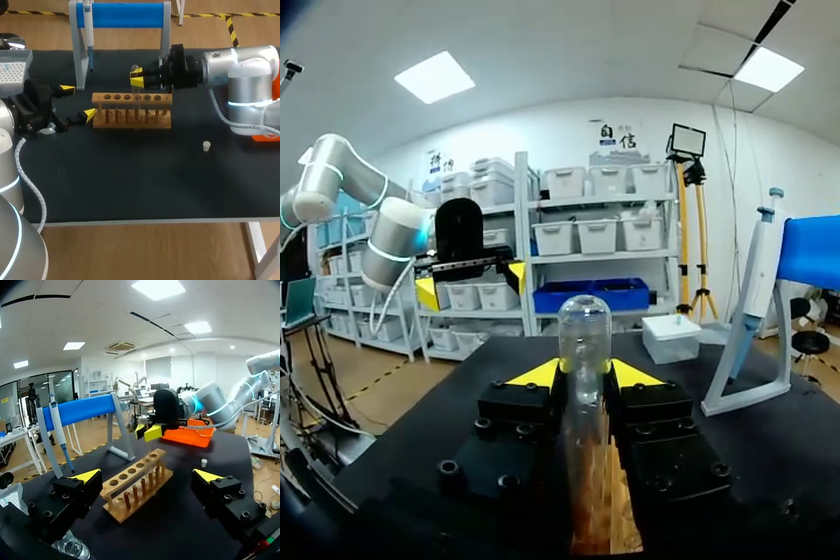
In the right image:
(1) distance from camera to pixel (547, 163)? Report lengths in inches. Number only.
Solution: 89.1
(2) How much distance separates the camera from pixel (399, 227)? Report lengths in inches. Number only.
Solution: 14.4
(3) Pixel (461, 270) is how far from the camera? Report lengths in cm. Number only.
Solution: 31.0
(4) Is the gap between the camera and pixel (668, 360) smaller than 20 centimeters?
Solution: no
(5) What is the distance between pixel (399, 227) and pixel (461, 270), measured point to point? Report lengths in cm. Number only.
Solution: 18.4
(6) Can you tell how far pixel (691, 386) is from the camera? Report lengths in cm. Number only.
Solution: 34.7
